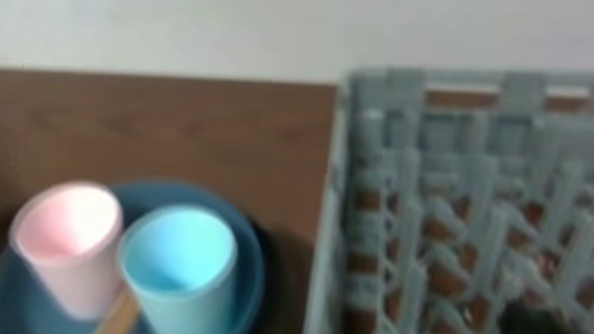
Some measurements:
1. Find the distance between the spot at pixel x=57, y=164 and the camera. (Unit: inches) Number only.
22.4
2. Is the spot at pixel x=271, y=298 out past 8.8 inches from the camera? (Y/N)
Y
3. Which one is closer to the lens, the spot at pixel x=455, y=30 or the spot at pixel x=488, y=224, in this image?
spot at pixel x=488, y=224
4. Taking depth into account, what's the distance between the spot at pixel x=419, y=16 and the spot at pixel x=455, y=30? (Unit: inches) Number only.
1.6
